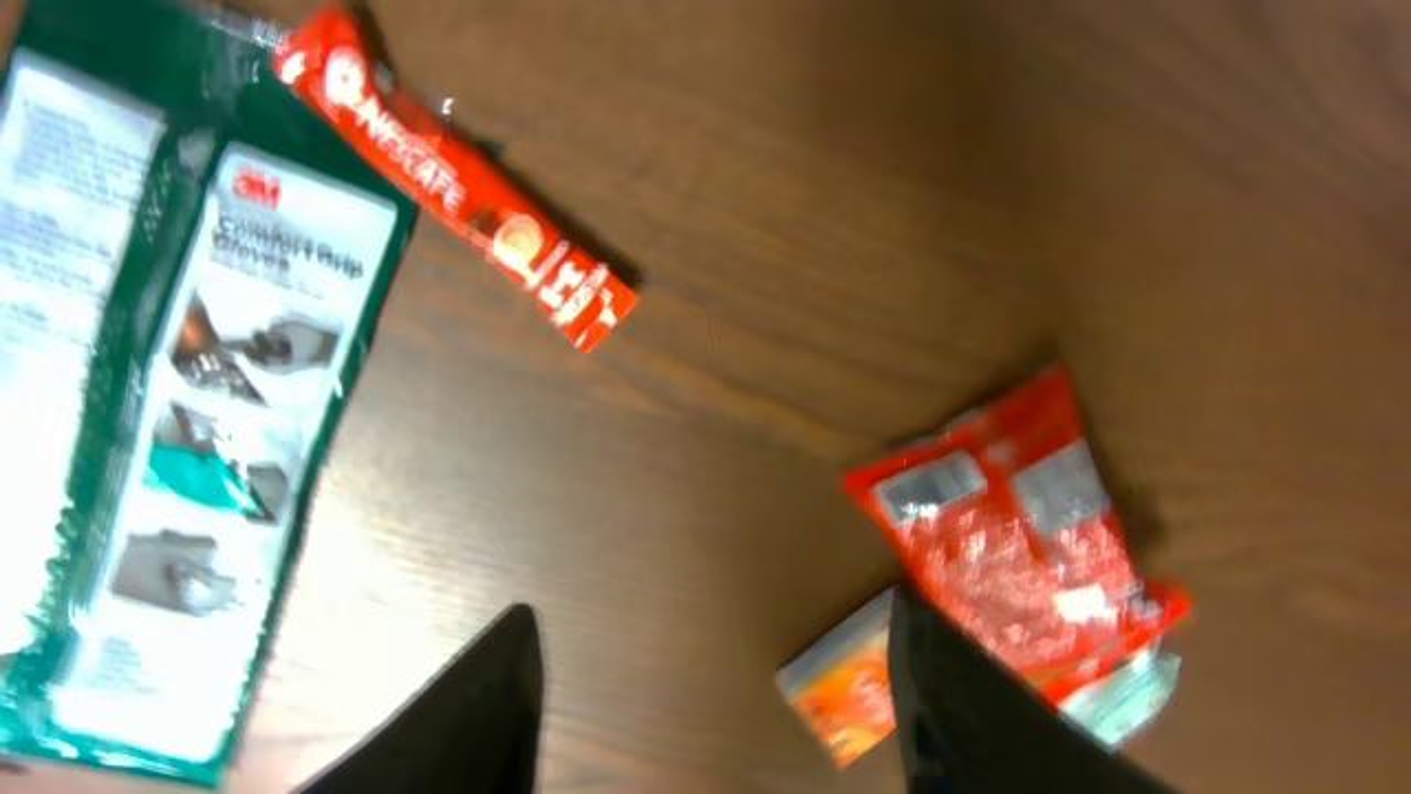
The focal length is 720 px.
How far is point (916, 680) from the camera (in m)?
0.077
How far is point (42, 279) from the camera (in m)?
0.251
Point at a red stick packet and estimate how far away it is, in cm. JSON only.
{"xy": [400, 135], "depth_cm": 26.8}
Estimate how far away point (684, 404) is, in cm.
31.6
